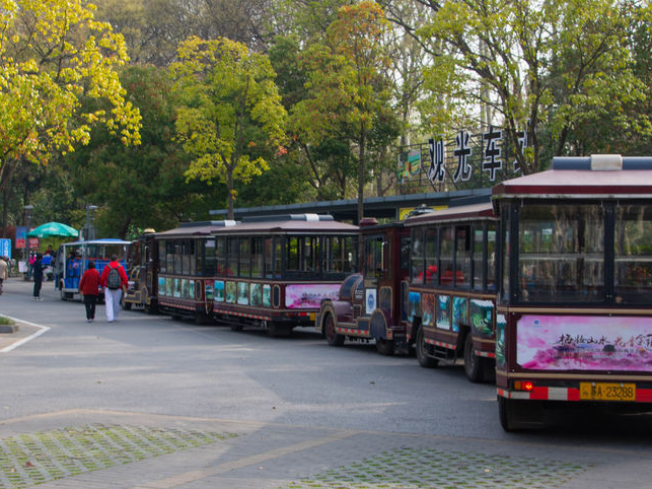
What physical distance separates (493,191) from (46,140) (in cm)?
1520

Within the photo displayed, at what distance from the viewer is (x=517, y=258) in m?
10.4

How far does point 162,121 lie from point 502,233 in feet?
118

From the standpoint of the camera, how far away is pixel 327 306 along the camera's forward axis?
2247cm

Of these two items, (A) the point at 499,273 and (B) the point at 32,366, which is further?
(B) the point at 32,366

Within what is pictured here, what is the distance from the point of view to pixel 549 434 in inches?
426

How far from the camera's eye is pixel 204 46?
4539 cm

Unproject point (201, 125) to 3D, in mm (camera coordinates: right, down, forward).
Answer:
(-4287, -4089, 36119)

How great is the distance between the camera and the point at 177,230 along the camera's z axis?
32.4m

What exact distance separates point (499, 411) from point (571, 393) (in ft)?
4.32

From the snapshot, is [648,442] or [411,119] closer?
[648,442]

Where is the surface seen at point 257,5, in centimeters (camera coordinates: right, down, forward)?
(-314, -1083, 4796)

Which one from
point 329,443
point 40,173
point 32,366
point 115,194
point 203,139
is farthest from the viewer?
point 40,173

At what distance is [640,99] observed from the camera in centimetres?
2691

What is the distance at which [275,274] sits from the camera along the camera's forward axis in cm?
2455

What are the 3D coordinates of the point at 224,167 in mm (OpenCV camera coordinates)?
(-3582, -2700, 37084)

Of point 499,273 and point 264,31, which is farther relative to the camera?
point 264,31

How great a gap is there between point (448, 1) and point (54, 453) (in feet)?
62.9

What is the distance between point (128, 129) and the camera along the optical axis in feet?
81.0

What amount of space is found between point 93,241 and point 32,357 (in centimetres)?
2345

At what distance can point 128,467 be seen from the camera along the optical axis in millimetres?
8778

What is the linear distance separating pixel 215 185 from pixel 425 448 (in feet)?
110

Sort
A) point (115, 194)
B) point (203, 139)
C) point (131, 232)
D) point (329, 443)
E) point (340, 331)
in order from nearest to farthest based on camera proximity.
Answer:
point (329, 443) < point (340, 331) < point (203, 139) < point (115, 194) < point (131, 232)
